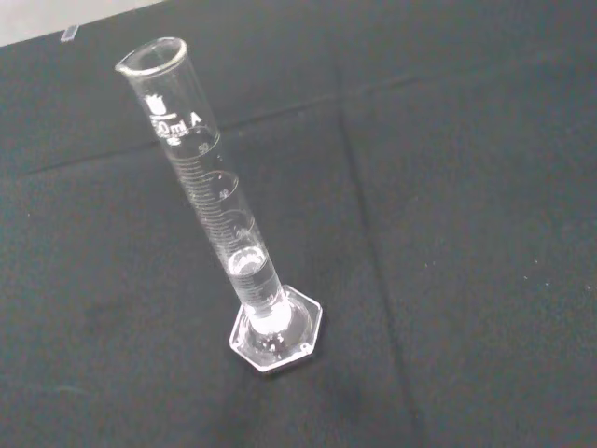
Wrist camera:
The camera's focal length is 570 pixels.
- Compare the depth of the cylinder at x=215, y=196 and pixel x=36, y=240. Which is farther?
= pixel x=36, y=240
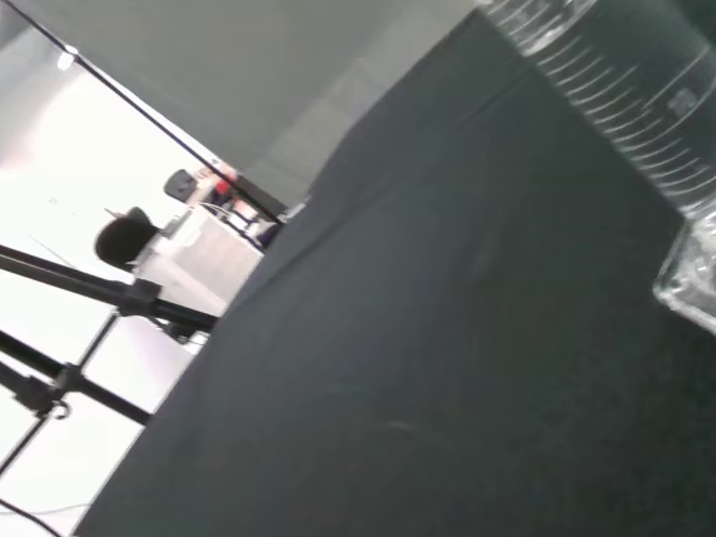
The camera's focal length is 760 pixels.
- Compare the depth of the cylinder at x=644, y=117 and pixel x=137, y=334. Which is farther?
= pixel x=137, y=334
